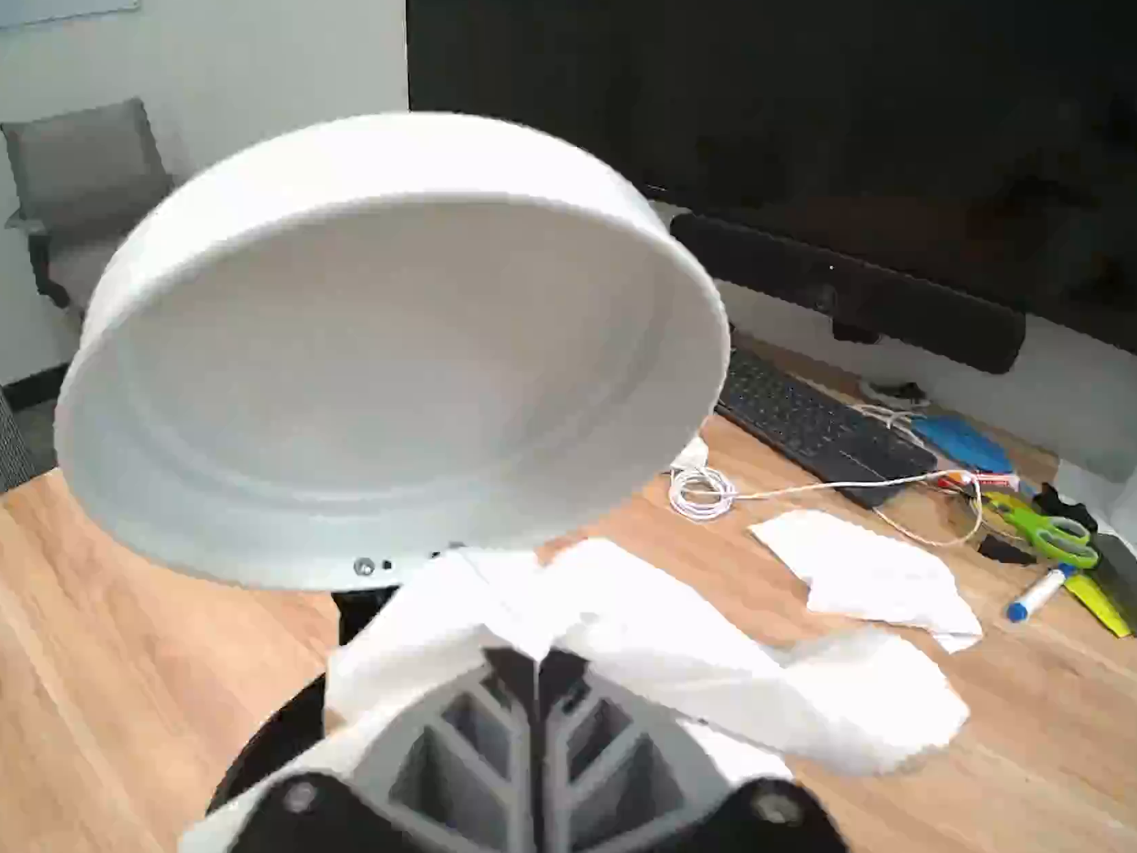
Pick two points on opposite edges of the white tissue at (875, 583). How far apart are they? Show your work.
Physical span ≈ 21.1 cm
Opposite edges: (757, 538), (980, 623)
Span in the image = sqrt((980 - 757)^2 + (623 - 538)^2) = 239 px
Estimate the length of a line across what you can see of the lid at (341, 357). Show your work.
Physical span ≈ 14.3 cm
Opposite edges: (55, 433), (698, 264)
Span in the image = sqrt((698 - 55)^2 + (433 - 264)^2) = 665 px
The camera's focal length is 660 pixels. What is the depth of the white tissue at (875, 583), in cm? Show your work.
Depth = focal length * physical span / span in the image = 660 * 21.1 / 239 = 58.3 cm
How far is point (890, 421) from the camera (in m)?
0.85
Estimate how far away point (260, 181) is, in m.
0.11
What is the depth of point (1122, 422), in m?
0.74
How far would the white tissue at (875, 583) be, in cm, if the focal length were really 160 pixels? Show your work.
Depth = focal length * physical span / span in the image = 160 * 21.1 / 239 = 14.1 cm
